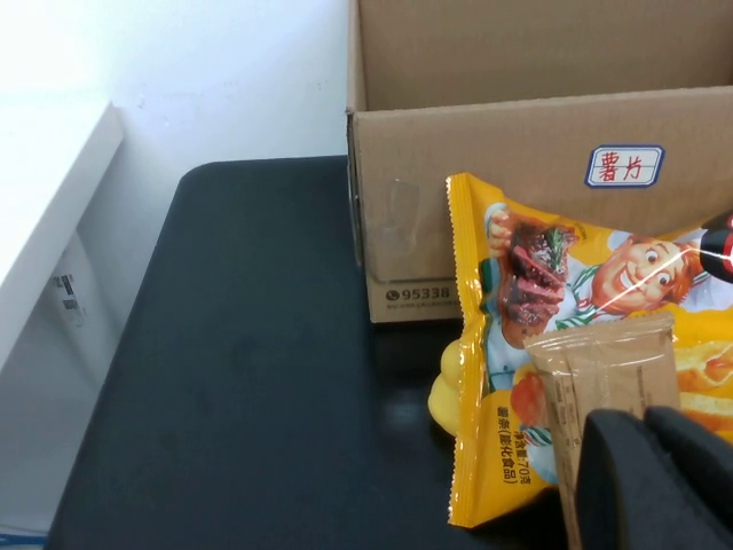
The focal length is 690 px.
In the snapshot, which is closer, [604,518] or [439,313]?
[604,518]

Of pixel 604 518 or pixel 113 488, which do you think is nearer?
pixel 604 518

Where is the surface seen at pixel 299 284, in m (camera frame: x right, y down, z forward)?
(-0.044, 0.000, 0.487)

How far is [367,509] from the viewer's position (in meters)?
0.348

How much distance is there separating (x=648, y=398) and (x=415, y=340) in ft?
0.590

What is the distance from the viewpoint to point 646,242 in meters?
0.308

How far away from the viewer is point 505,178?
0.370 meters

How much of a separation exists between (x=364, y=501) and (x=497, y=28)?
372 mm

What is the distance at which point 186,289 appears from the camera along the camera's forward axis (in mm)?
492

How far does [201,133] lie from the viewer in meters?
0.602

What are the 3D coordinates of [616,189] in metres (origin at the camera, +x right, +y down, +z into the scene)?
(0.137, -0.051, 0.376)

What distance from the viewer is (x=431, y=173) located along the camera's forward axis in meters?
0.367

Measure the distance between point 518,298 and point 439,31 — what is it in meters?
0.292

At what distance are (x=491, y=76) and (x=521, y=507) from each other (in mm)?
358

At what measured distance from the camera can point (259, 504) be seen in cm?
35.5

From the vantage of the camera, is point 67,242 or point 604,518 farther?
point 67,242

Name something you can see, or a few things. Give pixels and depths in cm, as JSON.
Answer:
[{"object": "yellow chips bag", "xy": [515, 331], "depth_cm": 32.0}, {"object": "brown wrapped bar", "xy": [606, 368], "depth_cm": 27.7}]

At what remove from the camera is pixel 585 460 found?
0.110 metres
